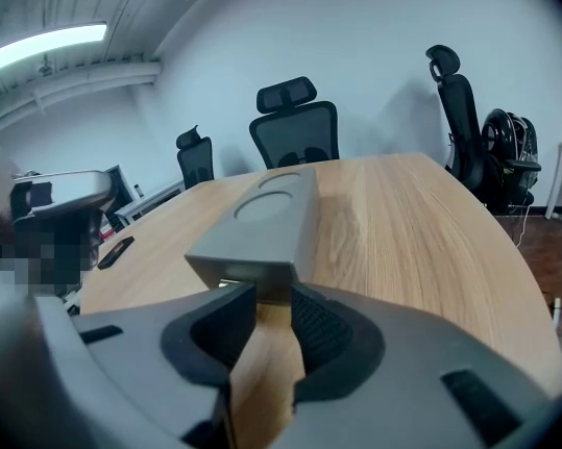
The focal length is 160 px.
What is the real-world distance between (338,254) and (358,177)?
0.867 feet

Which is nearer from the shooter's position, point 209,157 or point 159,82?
point 209,157

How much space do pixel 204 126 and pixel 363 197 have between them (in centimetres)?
195.5

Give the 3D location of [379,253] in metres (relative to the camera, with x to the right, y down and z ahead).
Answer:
(0.115, 0.036, 0.170)

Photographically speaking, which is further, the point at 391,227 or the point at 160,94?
the point at 160,94

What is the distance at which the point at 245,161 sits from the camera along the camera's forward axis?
1.577m

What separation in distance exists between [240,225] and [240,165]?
5.397 ft

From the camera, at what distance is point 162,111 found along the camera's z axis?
1.625m

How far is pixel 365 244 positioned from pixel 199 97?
2.110 meters

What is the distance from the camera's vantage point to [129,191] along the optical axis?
1.808 metres

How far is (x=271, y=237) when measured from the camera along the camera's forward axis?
140mm

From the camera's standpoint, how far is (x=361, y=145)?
107.2cm

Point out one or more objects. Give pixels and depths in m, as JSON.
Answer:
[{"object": "drawer", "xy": [265, 278], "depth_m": 0.128}]

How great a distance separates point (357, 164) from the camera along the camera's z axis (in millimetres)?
456

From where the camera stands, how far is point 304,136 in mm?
828

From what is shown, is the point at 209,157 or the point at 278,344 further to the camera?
the point at 209,157

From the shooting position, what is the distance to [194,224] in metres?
0.391

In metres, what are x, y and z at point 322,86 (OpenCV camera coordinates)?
(0.334, -1.038, 0.928)
